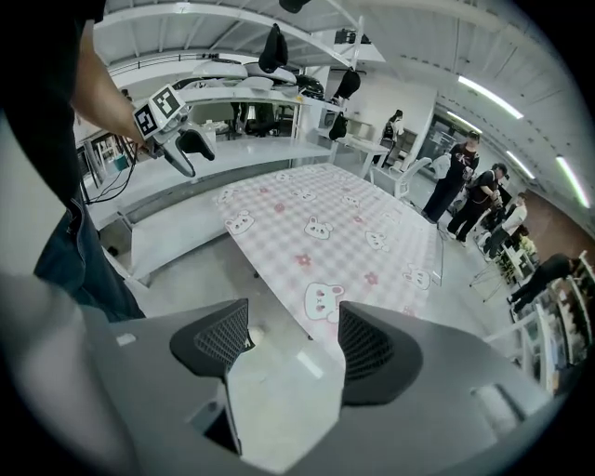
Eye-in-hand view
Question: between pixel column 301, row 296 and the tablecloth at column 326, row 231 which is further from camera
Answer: I think the tablecloth at column 326, row 231.

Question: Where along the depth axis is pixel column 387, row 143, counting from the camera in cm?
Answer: Pixel column 387, row 143 sits about 282.5 centimetres away.

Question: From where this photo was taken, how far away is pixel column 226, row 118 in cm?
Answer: Maybe 101.1 centimetres.

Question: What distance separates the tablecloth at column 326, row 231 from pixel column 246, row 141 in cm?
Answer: Estimated: 121.0 centimetres.

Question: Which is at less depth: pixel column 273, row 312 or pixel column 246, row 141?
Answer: Pixel column 273, row 312 is nearer the lens.

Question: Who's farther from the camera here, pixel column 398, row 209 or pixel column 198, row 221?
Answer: Pixel column 198, row 221, by depth.

